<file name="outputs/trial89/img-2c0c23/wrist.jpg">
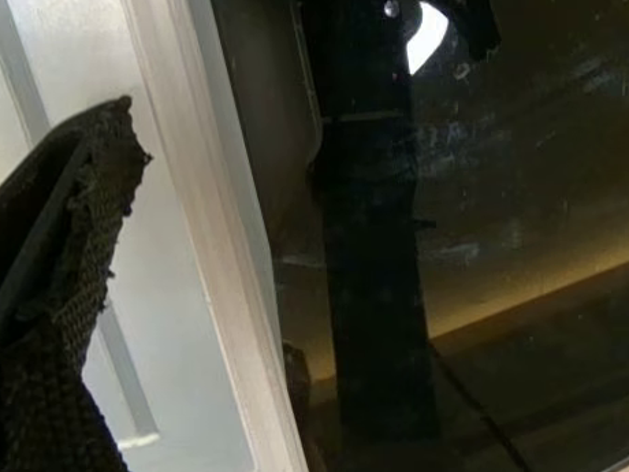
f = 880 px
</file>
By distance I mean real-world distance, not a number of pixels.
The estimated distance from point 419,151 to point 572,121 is four centimetres.
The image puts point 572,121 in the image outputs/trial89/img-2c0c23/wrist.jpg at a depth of nineteen centimetres.
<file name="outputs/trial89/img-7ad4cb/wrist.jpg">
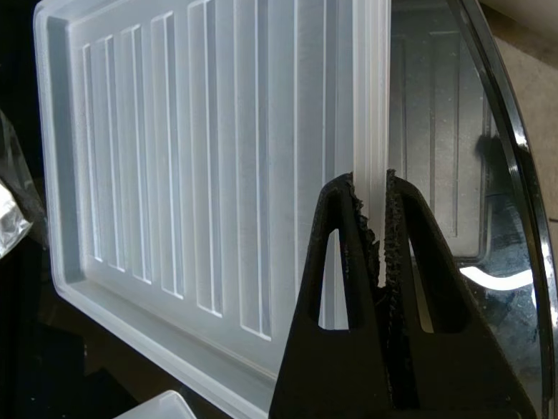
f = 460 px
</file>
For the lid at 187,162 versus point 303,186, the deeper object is the lid at 187,162.
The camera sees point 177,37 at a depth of twenty-two centimetres.
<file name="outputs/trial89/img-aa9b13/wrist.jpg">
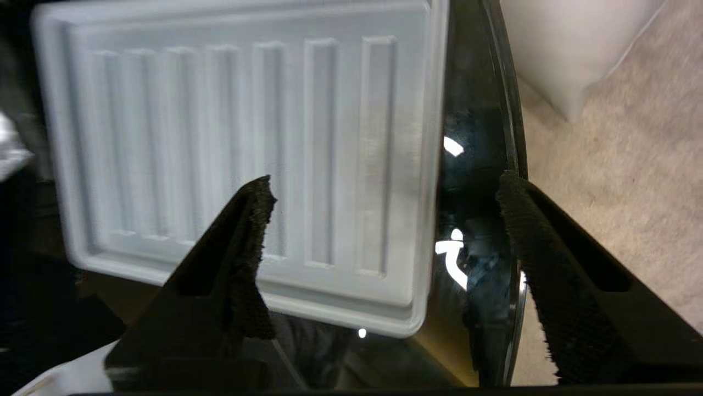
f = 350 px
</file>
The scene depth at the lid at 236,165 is twenty-one centimetres.
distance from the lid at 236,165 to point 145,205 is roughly eight centimetres
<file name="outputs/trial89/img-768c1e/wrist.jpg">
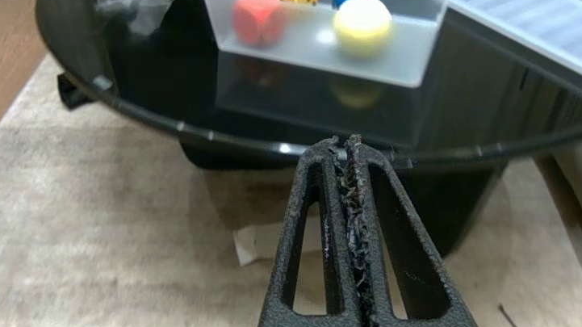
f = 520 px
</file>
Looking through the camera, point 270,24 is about fifty-five centimetres away.
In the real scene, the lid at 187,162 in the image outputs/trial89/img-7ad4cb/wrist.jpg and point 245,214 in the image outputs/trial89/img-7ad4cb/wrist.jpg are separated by five centimetres, point to point.
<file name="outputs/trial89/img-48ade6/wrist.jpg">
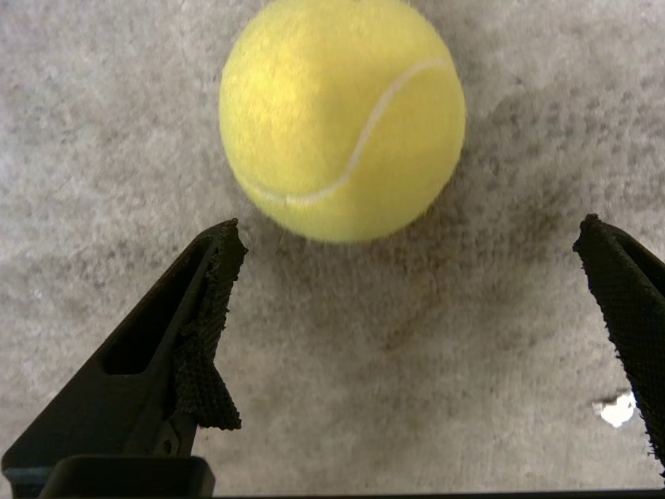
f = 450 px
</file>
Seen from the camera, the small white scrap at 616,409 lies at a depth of nineteen centimetres.
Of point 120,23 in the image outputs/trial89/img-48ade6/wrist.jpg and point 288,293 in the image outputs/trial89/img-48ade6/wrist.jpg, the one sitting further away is point 288,293 in the image outputs/trial89/img-48ade6/wrist.jpg.
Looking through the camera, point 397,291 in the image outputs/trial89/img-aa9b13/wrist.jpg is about nineteen centimetres away.
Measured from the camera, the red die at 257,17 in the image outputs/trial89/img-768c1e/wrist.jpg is fifty-five centimetres away.
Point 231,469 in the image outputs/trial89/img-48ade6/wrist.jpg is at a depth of twenty-two centimetres.
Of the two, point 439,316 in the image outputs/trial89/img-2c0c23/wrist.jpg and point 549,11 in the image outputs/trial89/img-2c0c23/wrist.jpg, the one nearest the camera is point 549,11 in the image outputs/trial89/img-2c0c23/wrist.jpg.
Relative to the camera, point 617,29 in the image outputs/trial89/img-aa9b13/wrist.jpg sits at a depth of thirty-eight centimetres.
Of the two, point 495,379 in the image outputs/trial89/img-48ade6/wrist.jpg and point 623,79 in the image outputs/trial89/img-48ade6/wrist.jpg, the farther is point 495,379 in the image outputs/trial89/img-48ade6/wrist.jpg.
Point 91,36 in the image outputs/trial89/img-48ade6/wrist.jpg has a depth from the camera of fourteen centimetres.
